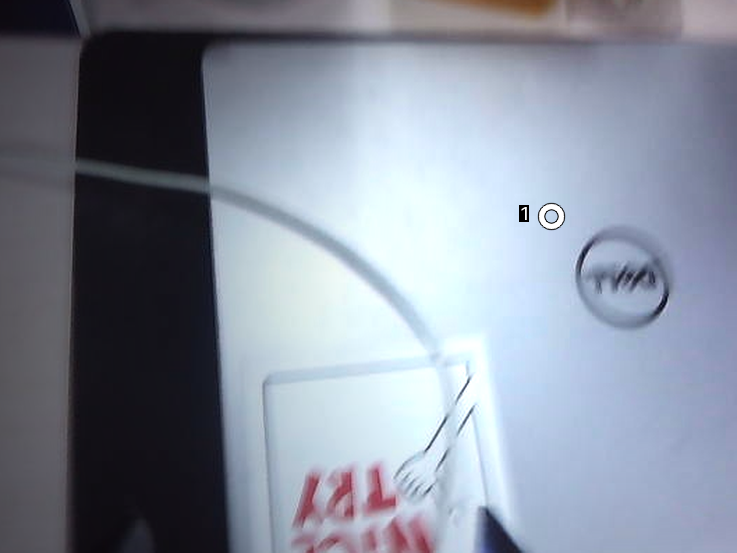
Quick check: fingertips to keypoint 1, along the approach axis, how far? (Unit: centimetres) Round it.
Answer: 17 centimeters
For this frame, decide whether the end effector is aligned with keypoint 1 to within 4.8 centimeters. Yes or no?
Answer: no
